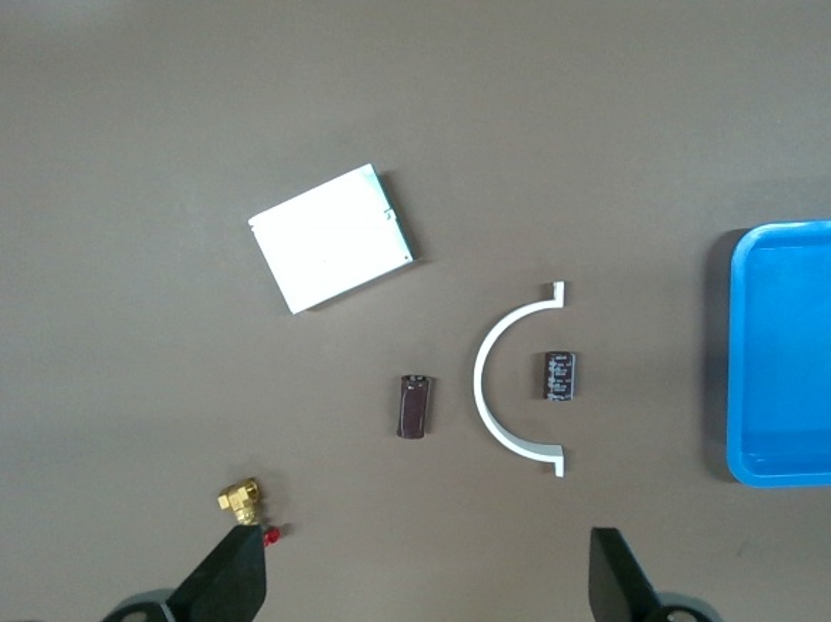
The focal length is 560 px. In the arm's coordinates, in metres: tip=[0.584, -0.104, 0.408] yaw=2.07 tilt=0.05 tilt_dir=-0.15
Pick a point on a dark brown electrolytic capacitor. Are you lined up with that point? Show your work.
Dark brown electrolytic capacitor: at (414, 385)
Going straight down, the gripper lands at: (464, 356)
Gap right in the image: about -0.050 m
Gap up in the image: about -0.026 m
Image right, in the arm's axes = (cos(yaw), sin(yaw)) = (cos(2.07), sin(2.07)) = (-0.479, 0.878)
Image up, in the arm's axes = (-sin(yaw), cos(yaw)) = (-0.878, -0.479)
Move = gap right * image right + gap up * image up = -0.050 * (-0.479, 0.878) + (-0.026) * (-0.878, -0.479) = (0.047, -0.031) m
New position = tip + move = (0.584, -0.104) + (0.047, -0.031) = (0.631, -0.135) m
Distance to move = sqrt(0.047^2 + (-0.031)^2) = 0.056 m
Lined up (within 0.02 m)? 0.056 >= 0.02, so no
